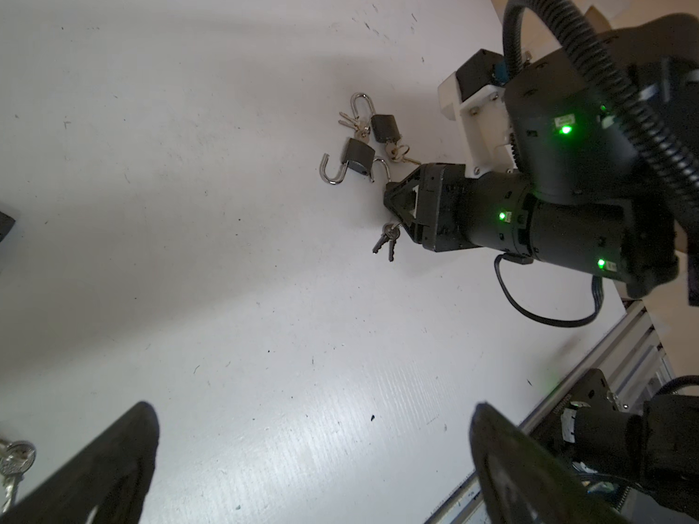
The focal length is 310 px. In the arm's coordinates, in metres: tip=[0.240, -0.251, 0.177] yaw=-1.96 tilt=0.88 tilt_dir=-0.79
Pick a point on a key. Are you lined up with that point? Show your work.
Key: at (16, 452)
Where the gripper would land if it went straight down: (217, 384)
Error right in the picture ~ -0.111 m
Error up in the picture ~ -0.032 m
Picture right, in the arm's axes = (cos(yaw), sin(yaw)) = (cos(-1.96), sin(-1.96)) = (-0.379, -0.925)
Picture up, in the arm's axes = (-sin(yaw), cos(yaw)) = (0.925, -0.379)
Move = error right * picture right + error up * picture up = -0.111 * (-0.379, -0.925) + (-0.032) * (0.925, -0.379) = (0.012, 0.115) m
New position = tip + move = (0.240, -0.251) + (0.012, 0.115) = (0.252, -0.136) m
Length of the move = sqrt(0.012**2 + 0.115**2) = 0.116 m
Lined up (within 0.02 m)? 0.116 >= 0.02, so no
